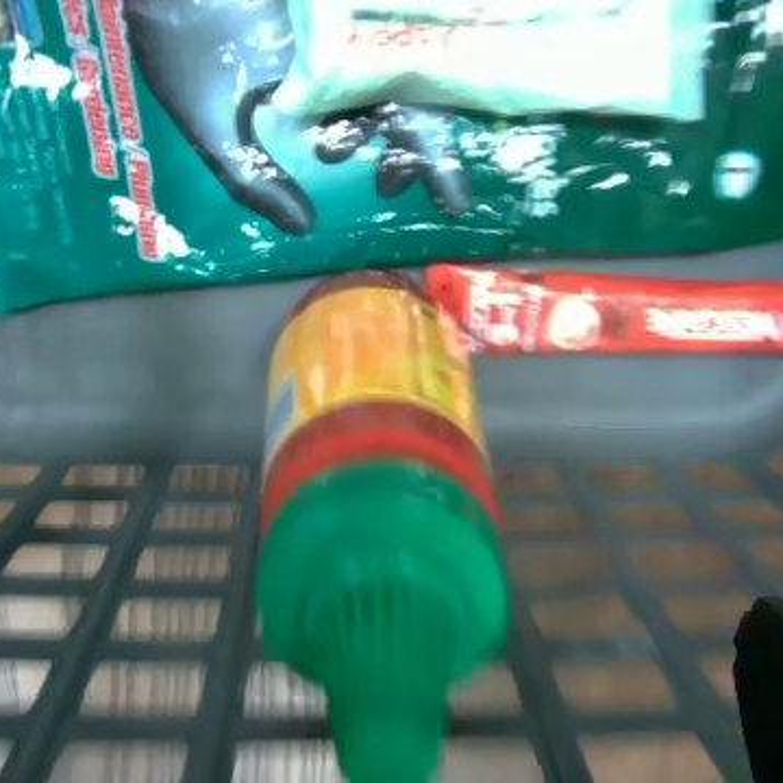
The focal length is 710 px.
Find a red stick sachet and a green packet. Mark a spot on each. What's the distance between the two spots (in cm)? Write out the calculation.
Red stick sachet: pixel (653, 322), depth ≈ 24.0 cm
Green packet: pixel (107, 196), depth ≈ 22.0 cm
Difference in the image plane ≈ 18.3 cm
Depth difference = 24.0 − 22.0 = 2.0 cm
Total distance = √(difference in the image plane² + depth difference²) = √(18.3² + 2.0²) = 18.4 cm
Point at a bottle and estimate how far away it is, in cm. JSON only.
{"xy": [373, 444], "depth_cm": 12.2}
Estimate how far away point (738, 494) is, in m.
0.23
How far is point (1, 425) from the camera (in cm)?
25.1
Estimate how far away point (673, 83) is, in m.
0.20
